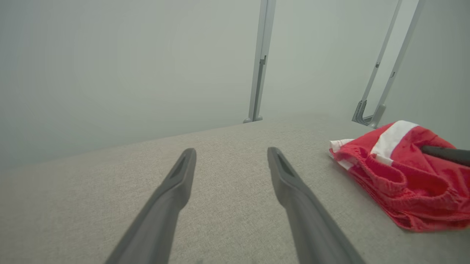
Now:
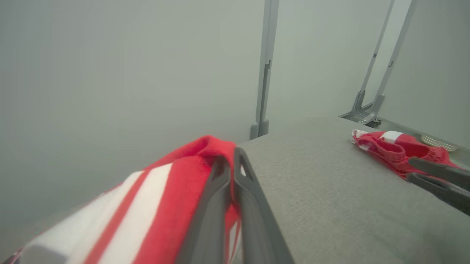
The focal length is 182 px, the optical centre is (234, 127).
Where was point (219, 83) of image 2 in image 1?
[212, 72]
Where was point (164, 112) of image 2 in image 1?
[155, 93]
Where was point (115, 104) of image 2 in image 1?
[106, 78]
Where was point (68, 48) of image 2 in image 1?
[67, 18]
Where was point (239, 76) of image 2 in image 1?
[233, 68]
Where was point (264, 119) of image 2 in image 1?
[258, 116]
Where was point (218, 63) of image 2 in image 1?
[212, 52]
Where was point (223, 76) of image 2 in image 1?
[216, 65]
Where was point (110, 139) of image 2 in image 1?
[99, 113]
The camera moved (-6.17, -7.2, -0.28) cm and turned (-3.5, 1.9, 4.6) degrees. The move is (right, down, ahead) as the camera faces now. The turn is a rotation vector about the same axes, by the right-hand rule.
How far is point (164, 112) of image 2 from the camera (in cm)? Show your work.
Same point in image 1: (155, 93)
Lens distortion: small
With the camera's turn undone = (155, 93) rotated by (3.5, -1.9, -4.6) degrees = (144, 88)
Shift in y = 88 - 112 = -24 px
Pixels from centre = 88 - 127 = -39 px
Depth = (focal length * move down - pixels from centre * move ahead) / shift = (182 * (-7.2) - (-39) * (-0.28)) / (-24) = (-1310.4 - 10.92) / (-24) = -1321.32 / (-24) = 55.1 cm
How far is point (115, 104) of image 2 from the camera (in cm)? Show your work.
Same point in image 1: (106, 78)
Lens distortion: small
With the camera's turn undone = (106, 78) rotated by (3.5, -1.9, -4.6) degrees = (90, 76)
Shift in y = 76 - 104 = -28 px
Pixels from centre = 76 - 127 = -51 px
Depth = (focal length * move down - pixels from centre * move ahead) / shift = (182 * (-7.2) - (-51) * (-0.28)) / (-28) = (-1310.4 - 14.28) / (-28) = -1324.68 / (-28) = 47.3 cm
